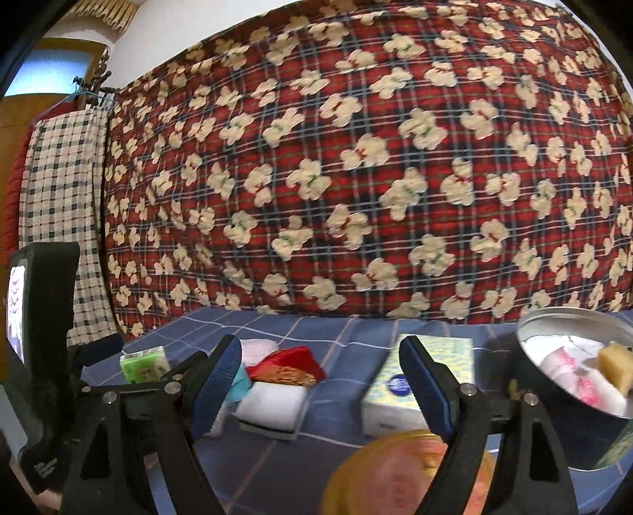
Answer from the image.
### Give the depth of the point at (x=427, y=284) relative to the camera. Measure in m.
~0.387m.

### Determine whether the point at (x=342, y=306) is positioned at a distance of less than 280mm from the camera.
Nope.

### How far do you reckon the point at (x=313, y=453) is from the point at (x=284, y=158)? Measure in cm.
~42.6cm.

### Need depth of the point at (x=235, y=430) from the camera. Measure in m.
~0.195m.

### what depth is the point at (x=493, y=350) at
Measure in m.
~0.282m.

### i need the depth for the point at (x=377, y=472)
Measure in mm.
~105mm.

